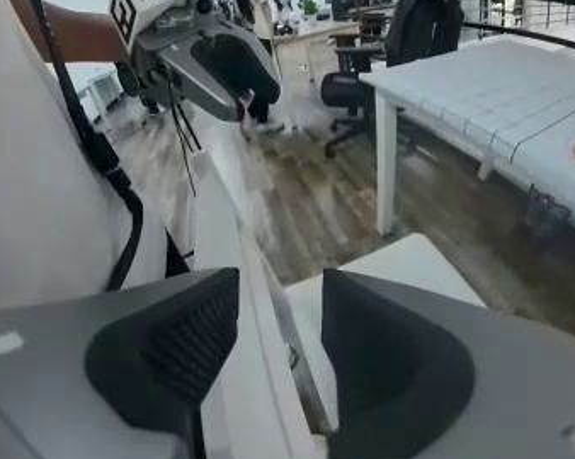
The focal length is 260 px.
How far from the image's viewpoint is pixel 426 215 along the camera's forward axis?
1246 millimetres

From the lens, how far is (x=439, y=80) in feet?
1.89

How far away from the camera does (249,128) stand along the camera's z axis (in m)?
2.32

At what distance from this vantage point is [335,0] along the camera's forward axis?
184.2cm

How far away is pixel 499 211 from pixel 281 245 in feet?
3.71

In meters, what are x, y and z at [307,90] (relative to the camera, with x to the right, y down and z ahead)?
(0.239, -1.590, 2.676)

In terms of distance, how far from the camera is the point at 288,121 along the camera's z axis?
217.2 cm

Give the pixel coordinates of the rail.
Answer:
(249, 403)

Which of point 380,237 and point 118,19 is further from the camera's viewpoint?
point 380,237

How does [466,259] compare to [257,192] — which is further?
[257,192]

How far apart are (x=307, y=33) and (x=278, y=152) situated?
979 mm

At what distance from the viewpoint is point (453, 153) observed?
57.23 inches

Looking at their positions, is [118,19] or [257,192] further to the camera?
[257,192]

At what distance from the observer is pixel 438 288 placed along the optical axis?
584 millimetres

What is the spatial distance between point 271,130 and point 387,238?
1497 millimetres

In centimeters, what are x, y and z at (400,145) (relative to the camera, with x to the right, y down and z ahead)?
(79.1, -54.5, 162.9)

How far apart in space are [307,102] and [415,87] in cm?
211.3

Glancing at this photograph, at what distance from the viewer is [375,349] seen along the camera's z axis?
3.27 inches
